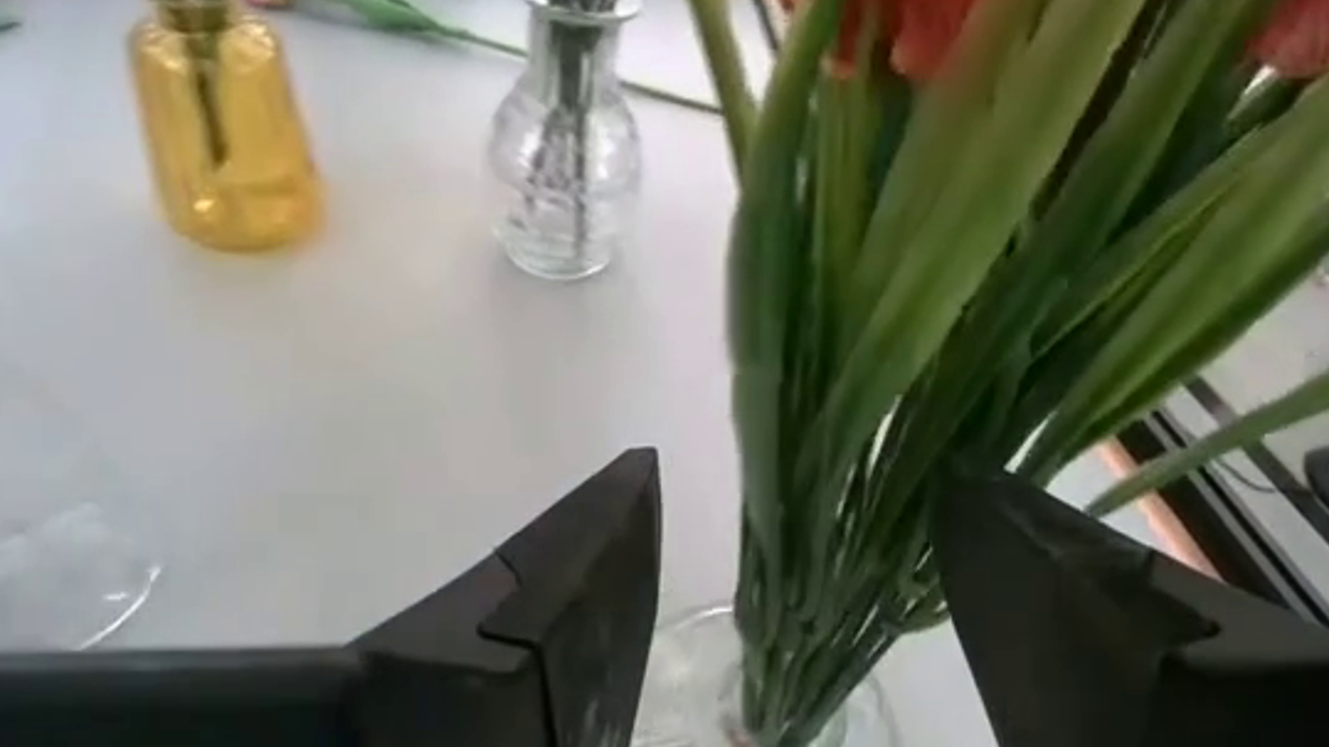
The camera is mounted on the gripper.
The yellow vase at (237, 183) length, in centimetres?
10.4
More than 10 cm wide: is that true of the yellow vase at (237, 183)?
no
Depth of the yellow vase at (237, 183) from the viewer, in centimetres?
33.9
